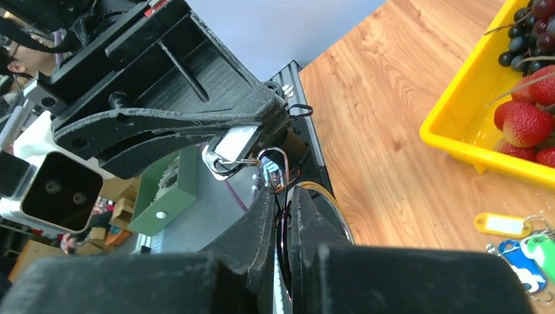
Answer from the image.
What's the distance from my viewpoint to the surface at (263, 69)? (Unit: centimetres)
78.6 centimeters
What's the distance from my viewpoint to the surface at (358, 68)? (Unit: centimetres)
59.2 centimeters
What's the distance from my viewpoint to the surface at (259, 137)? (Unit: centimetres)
13.7 centimeters
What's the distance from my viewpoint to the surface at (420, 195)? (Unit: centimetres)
38.6 centimeters
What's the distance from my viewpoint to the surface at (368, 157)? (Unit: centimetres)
47.3 centimeters
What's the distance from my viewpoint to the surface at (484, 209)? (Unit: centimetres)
32.9 centimeters
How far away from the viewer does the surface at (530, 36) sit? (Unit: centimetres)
33.6 centimeters
